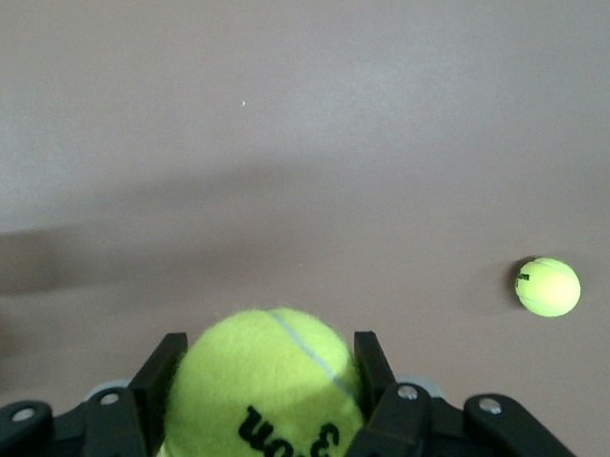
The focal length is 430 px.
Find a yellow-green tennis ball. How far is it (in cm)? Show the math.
Position in the image: (548, 290)
Opposite edges: (535, 313), (561, 261)
Size in the image = √((561 - 535)² + (313 - 261)²) = 58 px
Actual size ≈ 6.8 cm
Depth = focal length × actual size / size in the image = 430 × 6.8 / 58 = 50.4 cm
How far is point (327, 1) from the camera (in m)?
0.50
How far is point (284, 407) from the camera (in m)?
0.11
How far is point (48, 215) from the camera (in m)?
0.53
